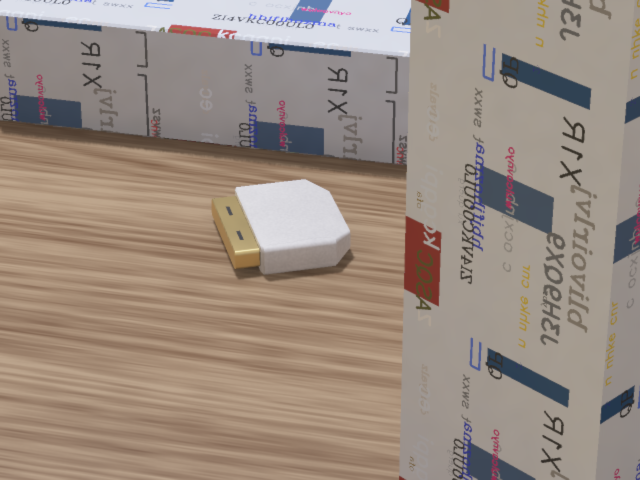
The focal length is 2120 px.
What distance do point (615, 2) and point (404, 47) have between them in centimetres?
25.5

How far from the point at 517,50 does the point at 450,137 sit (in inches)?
1.24

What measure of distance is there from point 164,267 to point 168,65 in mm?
86

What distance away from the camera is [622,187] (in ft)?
1.396

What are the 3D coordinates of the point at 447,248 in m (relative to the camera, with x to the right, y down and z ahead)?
(0.028, 0.002, 0.469)

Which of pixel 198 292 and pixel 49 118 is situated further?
pixel 49 118

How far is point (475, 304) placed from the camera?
0.469 meters

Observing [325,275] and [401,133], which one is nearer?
[325,275]

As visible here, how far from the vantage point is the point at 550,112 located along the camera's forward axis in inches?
16.97

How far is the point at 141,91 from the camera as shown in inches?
26.98

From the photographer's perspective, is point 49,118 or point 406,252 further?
point 49,118

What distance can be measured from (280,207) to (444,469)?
156 mm

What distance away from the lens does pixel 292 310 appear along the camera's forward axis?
0.601 metres

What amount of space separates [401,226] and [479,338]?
0.173m

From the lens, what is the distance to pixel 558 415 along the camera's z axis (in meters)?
0.462

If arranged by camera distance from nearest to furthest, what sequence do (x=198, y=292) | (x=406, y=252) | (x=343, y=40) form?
(x=406, y=252) → (x=198, y=292) → (x=343, y=40)

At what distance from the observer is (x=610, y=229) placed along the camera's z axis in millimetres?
431

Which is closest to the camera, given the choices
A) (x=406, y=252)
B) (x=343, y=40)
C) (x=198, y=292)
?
(x=406, y=252)

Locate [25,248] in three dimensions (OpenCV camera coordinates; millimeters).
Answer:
(-88, 3, 631)

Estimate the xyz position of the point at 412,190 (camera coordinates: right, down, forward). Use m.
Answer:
(0.021, -0.011, 0.471)

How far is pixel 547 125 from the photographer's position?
1.421ft

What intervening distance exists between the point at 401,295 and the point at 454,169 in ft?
0.503

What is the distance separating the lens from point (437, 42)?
1.469 feet
